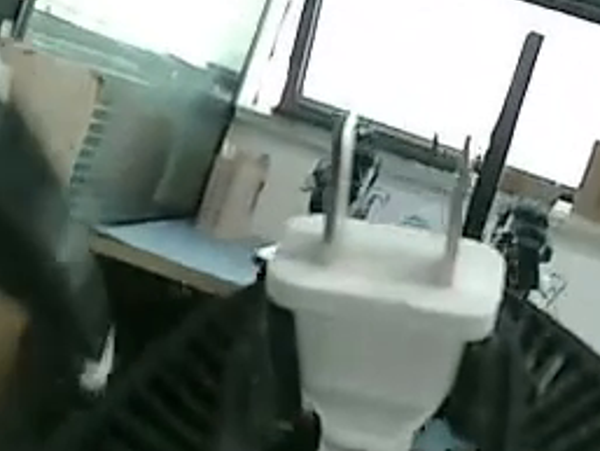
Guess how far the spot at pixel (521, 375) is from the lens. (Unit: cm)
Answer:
10.7
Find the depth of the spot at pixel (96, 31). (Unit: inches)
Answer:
56.8
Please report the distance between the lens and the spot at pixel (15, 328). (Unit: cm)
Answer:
148.8
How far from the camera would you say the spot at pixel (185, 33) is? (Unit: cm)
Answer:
169.7
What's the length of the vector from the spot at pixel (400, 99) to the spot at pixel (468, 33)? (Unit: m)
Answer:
0.202
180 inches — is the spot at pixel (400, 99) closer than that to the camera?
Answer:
yep
